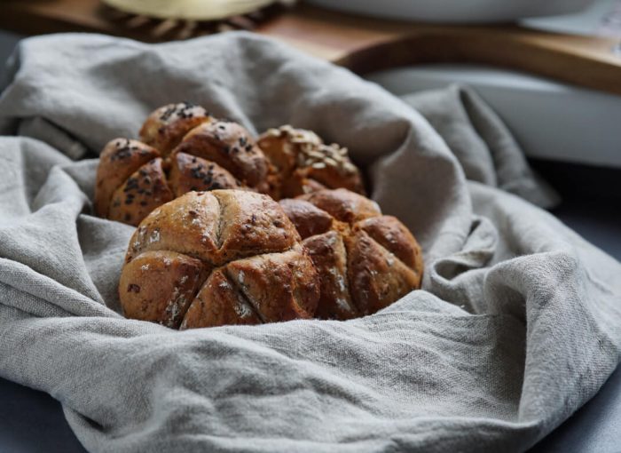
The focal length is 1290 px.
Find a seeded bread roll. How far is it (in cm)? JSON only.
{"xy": [218, 263], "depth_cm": 64.8}
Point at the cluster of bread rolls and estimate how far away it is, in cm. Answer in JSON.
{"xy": [247, 225], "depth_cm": 65.3}
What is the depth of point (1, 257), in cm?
67.9
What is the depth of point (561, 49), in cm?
95.7
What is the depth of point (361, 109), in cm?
84.6
